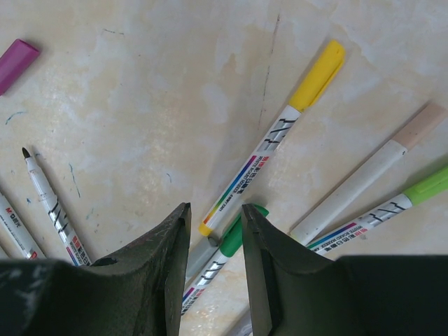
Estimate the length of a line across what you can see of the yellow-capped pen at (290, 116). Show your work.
Real size ≈ 14.1 cm
Opposite edges: (206, 235), (341, 45)
Apparent size = √((341 - 206)² + (235 - 45)²) = 233 px
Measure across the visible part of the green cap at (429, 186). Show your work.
Real size ≈ 1.2 cm
Opposite edges: (425, 179), (434, 195)
Apparent size = √((434 - 425)² + (195 - 179)²) = 18 px
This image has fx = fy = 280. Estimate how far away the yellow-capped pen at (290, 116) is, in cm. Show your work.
Distance = focal length × real size / apparent size = 280 × 14.1 / 233 = 16.9 cm
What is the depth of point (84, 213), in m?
0.194
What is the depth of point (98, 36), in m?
0.164
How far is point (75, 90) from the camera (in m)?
0.172
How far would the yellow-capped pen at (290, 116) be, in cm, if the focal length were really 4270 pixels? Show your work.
Distance = focal length × real size / apparent size = 4270 × 14.1 / 233 = 258.4 cm
